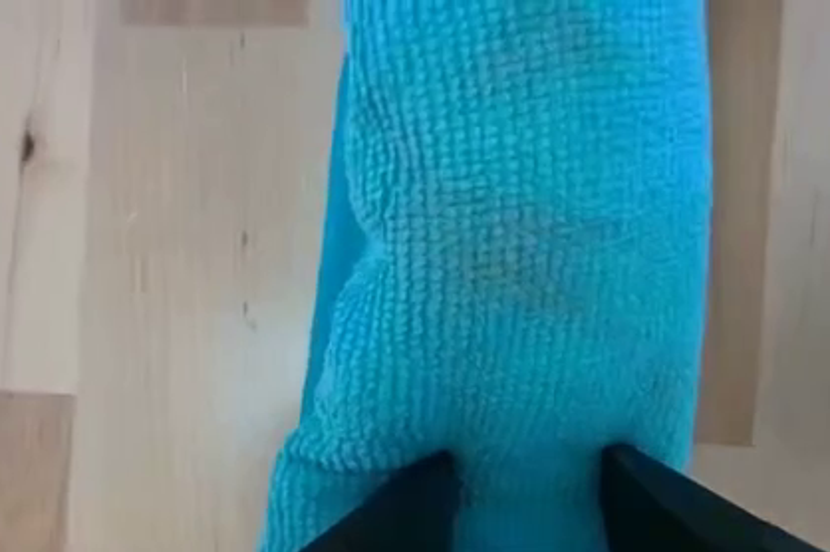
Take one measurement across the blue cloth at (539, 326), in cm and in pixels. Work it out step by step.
True span ≈ 6.8 cm
Endpoints: (319, 292), (698, 351)
Span in the image = √((698 - 319)² + (351 - 292)²) = 384 px
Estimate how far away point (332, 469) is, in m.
0.101
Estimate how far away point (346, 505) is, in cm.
10.2
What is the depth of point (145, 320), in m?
0.126
